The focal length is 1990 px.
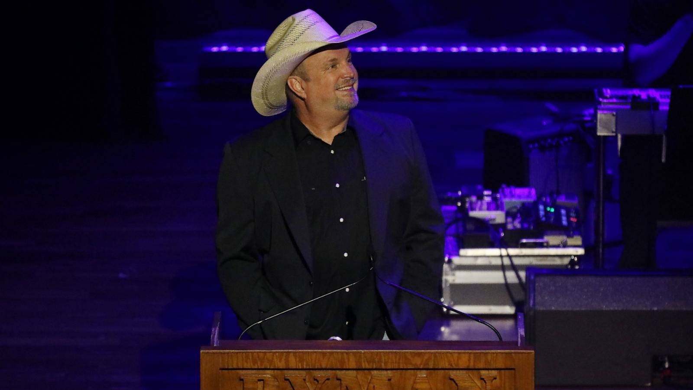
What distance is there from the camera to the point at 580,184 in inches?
488

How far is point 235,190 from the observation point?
575cm

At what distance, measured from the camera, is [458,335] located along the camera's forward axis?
10.2m

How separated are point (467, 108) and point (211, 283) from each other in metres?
12.7

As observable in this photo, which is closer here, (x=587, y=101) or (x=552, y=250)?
(x=552, y=250)

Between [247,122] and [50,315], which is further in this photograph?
[247,122]

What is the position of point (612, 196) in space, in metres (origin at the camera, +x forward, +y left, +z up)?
(13.70, -1.83, -0.01)

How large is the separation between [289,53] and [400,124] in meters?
0.56

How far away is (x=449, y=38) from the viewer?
30266 mm

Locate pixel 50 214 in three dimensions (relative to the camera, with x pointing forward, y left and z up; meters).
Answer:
(15.47, 2.30, -0.15)

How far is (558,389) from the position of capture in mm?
8469

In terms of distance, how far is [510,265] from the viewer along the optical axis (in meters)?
10.6

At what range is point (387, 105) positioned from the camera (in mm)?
25109

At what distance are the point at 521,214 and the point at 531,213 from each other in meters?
0.09

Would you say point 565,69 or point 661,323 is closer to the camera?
point 661,323

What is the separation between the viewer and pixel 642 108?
10.3 metres

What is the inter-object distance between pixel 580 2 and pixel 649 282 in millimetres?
22137

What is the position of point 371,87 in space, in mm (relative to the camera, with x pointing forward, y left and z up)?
(26875, -343, 1456)

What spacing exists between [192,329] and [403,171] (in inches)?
187

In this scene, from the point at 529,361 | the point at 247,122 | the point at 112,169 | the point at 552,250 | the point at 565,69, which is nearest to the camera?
the point at 529,361

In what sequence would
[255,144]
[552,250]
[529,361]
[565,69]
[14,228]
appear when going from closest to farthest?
[529,361] < [255,144] < [552,250] < [14,228] < [565,69]

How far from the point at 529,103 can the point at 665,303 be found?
16.6 meters

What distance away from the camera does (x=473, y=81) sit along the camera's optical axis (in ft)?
90.5
